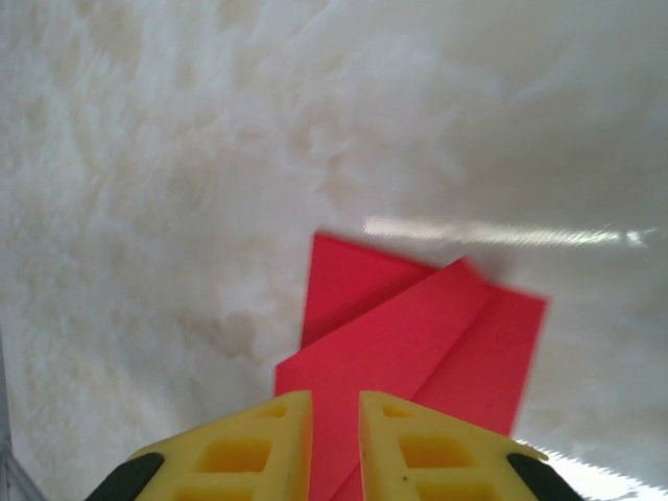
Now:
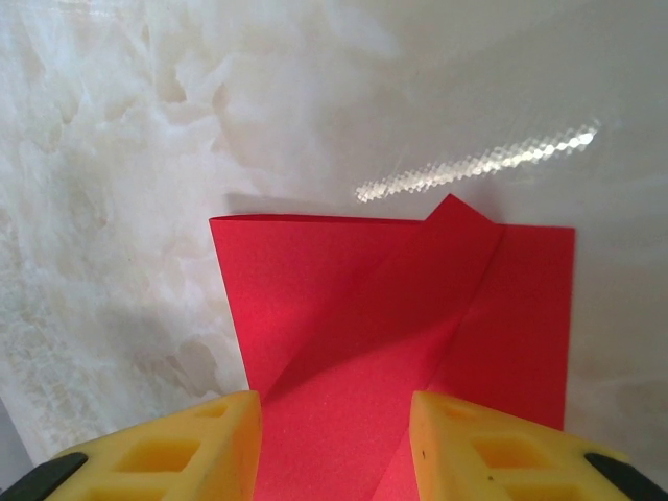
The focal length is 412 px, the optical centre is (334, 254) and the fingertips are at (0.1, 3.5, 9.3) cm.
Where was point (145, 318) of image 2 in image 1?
[203, 286]
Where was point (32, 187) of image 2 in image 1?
[139, 157]
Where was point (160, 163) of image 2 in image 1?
[269, 182]
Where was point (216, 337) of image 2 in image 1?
[266, 316]
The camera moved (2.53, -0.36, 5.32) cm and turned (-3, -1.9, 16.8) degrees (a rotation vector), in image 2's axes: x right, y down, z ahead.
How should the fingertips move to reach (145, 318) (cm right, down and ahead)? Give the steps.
Same point in image 1: (203, 286)
Lens distortion: small
With the camera's turn undone = (203, 286) rotated by (3, 1.9, -16.8) degrees = (230, 298)
Parallax in x = 230 - 145 = 85 px
Pixels from centre = 230 - 334 = -104 px
Depth = (focal length * move right - pixels from centre * move ahead) / parallax = (412 * 2.53 - (-104) * 5.32) / 85 = (1042.36 - (-553.28)) / 85 = 1595.64 / 85 = 18.8 cm
Right of the camera = (x - centre x) * depth / focal length = (145 - 334) * 18.8 / 412 = -8.6 cm
Down from the camera = (y - centre y) * depth / focal length = (318 - 254) * 18.8 / 412 = 2.9 cm
From the fingertips = (right, down, depth) - fingertips = (-8.6, 2.9, 18.8) - (0.1, 3.5, 9.3) = (-8.7, -0.6, 9.5) cm
Between the fingers? no
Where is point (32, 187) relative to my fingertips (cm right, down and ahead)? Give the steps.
Same point in image 1: (139, 157)
Lens distortion: small
With the camera's turn undone = (139, 157) rotated by (3, 1.9, -16.8) degrees = (131, 195)
Parallax in x = 131 - 32 = 99 px
Pixels from centre = 131 - 334 = -203 px
Depth = (focal length * move right - pixels from centre * move ahead) / parallax = (412 * 2.53 - (-203) * 5.32) / 99 = (1042.36 - (-1079.96)) / 99 = 2122.32 / 99 = 21.4 cm
Right of the camera ≈ -15.9 cm
Down from the camera ≈ -3.6 cm
From the fingertips = (right, down, depth) - fingertips = (-15.9, -3.6, 21.4) - (0.1, 3.5, 9.3) = (-16.0, -7.1, 12.1) cm
Between the fingers? no
